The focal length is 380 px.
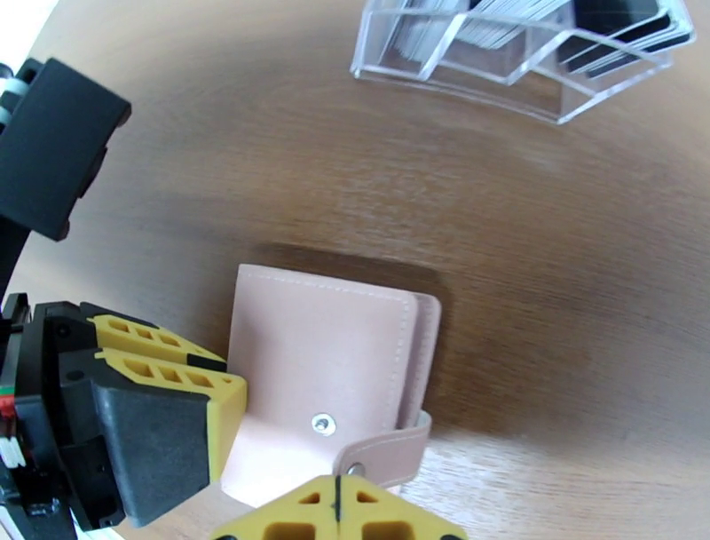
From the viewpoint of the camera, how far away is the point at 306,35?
150 mm

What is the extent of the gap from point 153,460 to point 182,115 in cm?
16.8

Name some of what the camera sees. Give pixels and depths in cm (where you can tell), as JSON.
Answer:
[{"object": "clear rack", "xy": [532, 88]}, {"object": "credit cards", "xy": [515, 22], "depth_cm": 8.1}]

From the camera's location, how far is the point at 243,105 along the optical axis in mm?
158

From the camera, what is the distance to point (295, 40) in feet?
0.496

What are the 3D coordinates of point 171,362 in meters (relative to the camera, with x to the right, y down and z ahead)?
(-0.060, 0.023, 0.114)

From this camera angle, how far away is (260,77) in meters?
0.156

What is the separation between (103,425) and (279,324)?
73 millimetres

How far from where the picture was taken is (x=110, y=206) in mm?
184

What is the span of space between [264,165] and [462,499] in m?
0.168

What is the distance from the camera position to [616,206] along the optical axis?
117 millimetres

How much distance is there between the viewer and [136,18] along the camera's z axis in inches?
7.37

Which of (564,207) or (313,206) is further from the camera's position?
(313,206)

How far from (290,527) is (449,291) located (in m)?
0.099

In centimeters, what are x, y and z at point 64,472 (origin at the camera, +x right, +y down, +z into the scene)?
(-8.1, 5.1, 7.0)

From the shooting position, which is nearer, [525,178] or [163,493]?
[163,493]

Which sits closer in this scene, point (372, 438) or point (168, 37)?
point (372, 438)

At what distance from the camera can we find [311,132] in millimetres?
149
